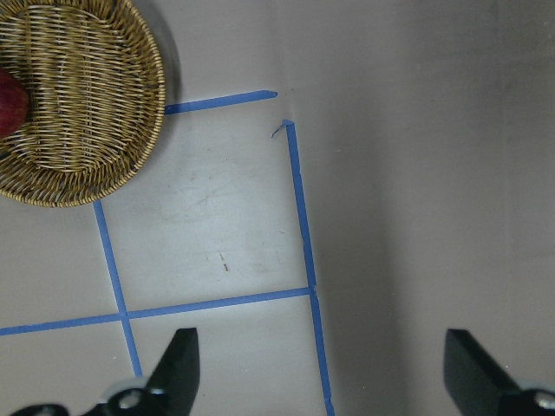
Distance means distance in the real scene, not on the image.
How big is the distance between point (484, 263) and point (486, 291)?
0.126 feet

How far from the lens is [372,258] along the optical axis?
0.49 m

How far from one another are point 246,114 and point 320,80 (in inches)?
3.51

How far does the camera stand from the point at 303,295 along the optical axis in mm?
501

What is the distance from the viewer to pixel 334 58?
436 millimetres

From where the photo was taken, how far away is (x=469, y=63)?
0.44 m

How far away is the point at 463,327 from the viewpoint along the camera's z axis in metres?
0.51

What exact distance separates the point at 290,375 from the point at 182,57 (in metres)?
0.41

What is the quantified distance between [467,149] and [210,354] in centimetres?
40.0

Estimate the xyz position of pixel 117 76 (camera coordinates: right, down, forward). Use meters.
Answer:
(-0.180, -0.141, 0.436)

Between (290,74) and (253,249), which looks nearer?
(290,74)

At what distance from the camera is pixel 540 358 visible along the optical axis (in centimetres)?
52.2

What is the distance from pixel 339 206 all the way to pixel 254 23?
22.1 centimetres

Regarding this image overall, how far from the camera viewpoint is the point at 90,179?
452 mm

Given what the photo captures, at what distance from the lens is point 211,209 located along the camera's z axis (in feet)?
1.56

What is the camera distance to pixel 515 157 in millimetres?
461

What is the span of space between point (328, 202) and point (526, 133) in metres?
0.23

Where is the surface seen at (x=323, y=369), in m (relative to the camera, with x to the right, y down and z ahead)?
(0.050, 0.211, 0.525)

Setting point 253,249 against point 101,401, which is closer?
point 253,249

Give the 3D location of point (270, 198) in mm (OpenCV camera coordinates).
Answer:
(-16, -10, 472)
